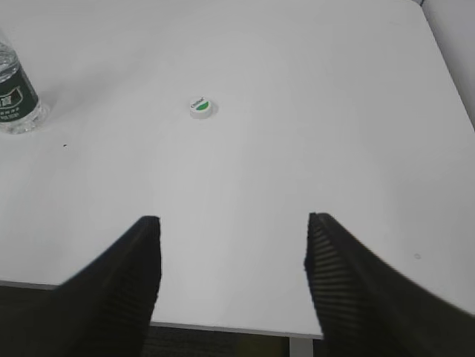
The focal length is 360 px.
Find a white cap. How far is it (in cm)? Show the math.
Pixel: (200, 105)
Edges: (190, 107), (211, 107)
Span in pixels = 211 - 190 = 21 px
Physical span ~ 2.8 cm
Distance from the camera = focal length * physical span / span in pixels = 360 * 2.8 / 21 = 48.0 cm
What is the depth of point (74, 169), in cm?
41.7
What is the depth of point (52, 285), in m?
0.341
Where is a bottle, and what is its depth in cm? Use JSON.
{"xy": [22, 111], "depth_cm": 42.6}
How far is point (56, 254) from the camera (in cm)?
35.7
